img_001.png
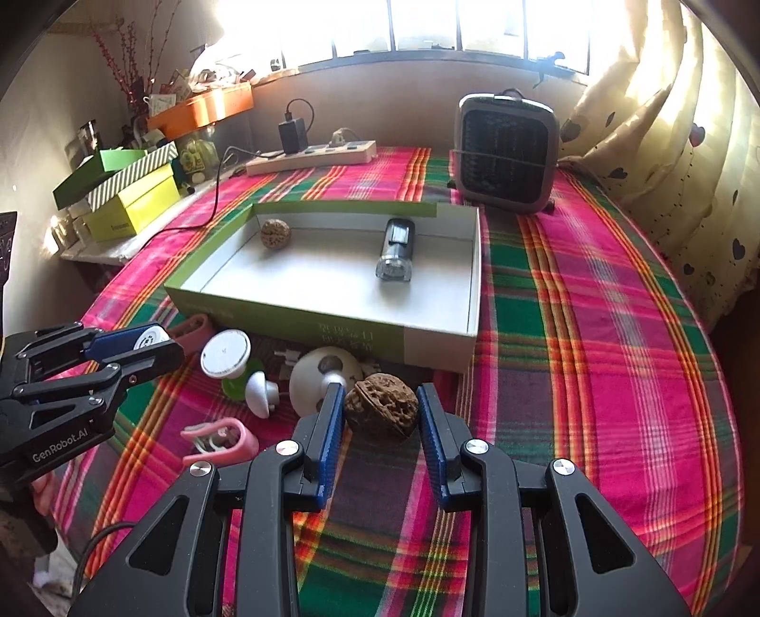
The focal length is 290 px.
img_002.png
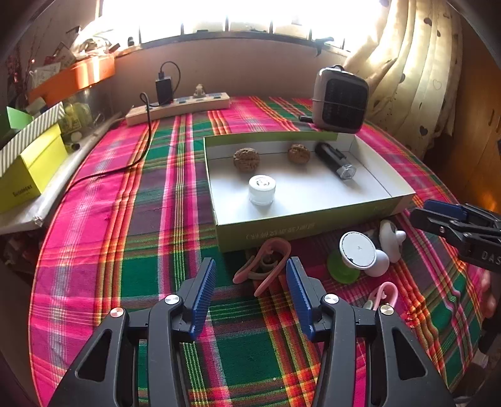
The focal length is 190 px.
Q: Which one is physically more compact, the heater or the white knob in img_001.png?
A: the white knob
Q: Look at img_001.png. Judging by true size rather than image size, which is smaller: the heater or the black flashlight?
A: the black flashlight
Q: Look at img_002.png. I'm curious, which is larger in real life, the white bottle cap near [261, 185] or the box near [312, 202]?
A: the box
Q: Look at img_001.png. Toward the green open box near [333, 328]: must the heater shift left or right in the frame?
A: left
